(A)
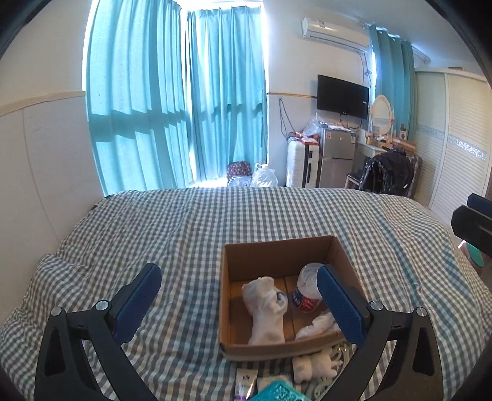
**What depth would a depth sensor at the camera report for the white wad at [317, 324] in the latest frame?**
248 millimetres

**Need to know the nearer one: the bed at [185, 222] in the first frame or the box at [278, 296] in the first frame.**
the box

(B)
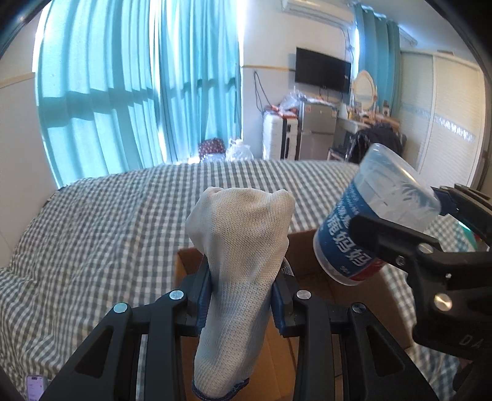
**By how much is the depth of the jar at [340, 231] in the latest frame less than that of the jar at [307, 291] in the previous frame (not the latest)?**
168 millimetres

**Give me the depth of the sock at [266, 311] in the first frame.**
271 millimetres

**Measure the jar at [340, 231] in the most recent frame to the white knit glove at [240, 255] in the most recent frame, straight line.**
67 millimetres

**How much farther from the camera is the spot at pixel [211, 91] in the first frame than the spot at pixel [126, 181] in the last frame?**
1411 millimetres

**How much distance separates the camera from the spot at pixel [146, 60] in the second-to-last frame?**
907 millimetres

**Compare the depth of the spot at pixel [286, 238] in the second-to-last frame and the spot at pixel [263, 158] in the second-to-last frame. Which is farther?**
the spot at pixel [263, 158] in the second-to-last frame

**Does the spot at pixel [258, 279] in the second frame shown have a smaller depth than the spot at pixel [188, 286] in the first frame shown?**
yes

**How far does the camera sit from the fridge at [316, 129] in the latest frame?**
1651 millimetres

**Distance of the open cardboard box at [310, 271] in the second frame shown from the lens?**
267 millimetres

